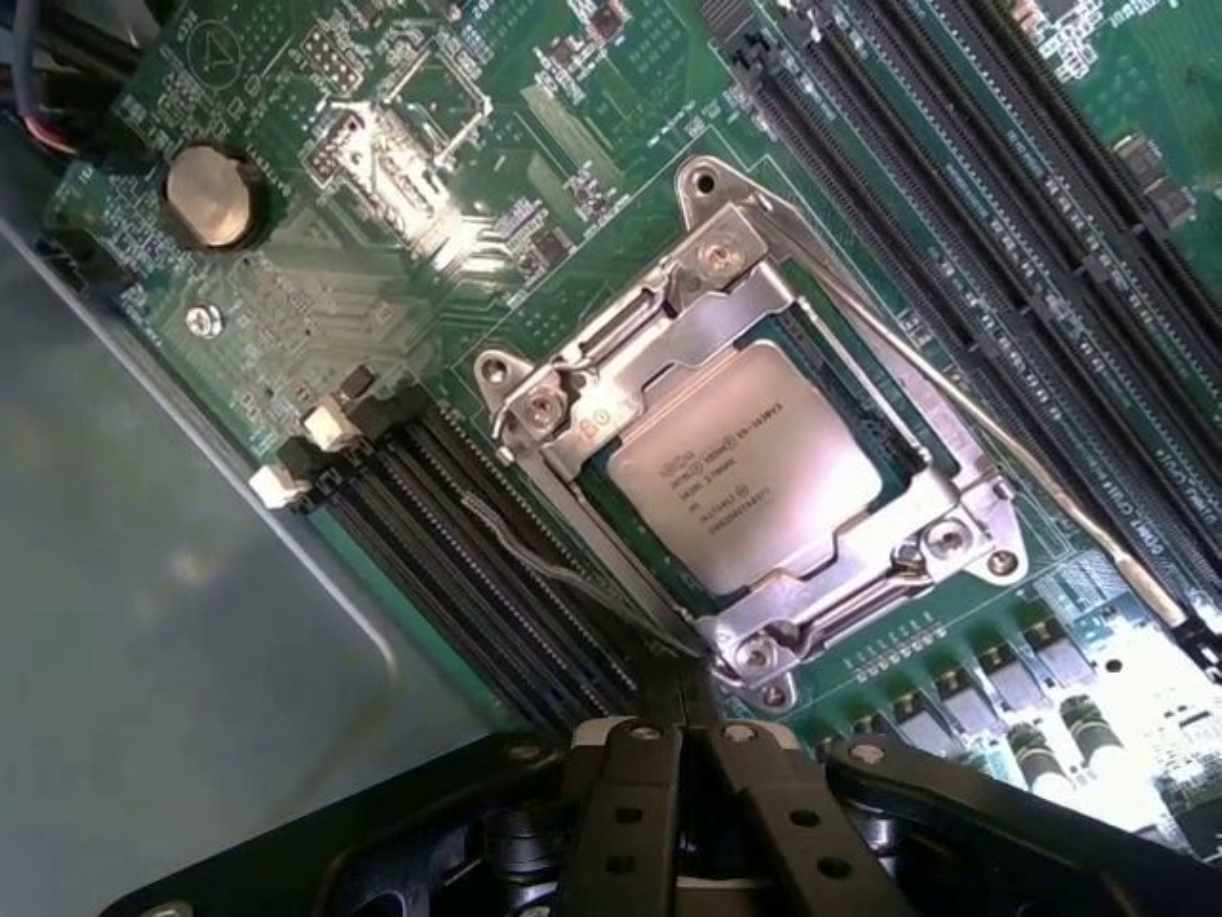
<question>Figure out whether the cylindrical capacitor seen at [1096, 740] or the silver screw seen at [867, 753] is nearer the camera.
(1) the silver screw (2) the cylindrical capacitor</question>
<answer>1</answer>
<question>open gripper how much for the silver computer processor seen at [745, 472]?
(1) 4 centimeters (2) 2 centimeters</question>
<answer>1</answer>
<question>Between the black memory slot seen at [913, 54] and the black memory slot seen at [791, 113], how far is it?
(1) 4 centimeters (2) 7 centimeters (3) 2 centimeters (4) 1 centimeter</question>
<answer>3</answer>
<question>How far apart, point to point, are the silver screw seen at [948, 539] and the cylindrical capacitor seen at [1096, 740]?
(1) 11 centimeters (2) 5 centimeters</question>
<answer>2</answer>
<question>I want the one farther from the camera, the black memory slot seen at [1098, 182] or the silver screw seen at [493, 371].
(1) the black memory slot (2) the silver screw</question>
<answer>2</answer>
